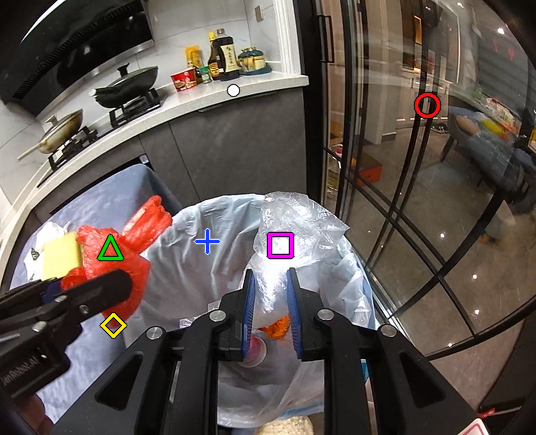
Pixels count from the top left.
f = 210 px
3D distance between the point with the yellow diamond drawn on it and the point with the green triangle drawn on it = 48 mm.
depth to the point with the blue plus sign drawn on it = 279 mm.
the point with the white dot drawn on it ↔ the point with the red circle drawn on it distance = 577 mm.
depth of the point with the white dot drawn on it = 579 mm.
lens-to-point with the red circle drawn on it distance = 316 mm.
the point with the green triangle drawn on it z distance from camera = 98 mm.
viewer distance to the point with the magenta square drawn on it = 131 mm.
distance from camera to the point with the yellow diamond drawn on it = 89 mm.
